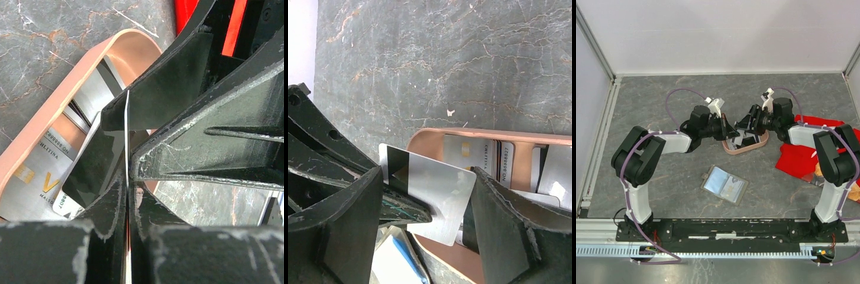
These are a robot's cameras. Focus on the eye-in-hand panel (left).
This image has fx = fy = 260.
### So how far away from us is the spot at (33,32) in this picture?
18.1 cm

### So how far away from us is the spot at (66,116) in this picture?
18.8 cm

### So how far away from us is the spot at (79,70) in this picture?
17.8 cm

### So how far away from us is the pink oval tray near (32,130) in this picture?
15.1 cm

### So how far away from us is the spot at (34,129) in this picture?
15.0 cm

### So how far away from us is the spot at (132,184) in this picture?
11.3 cm

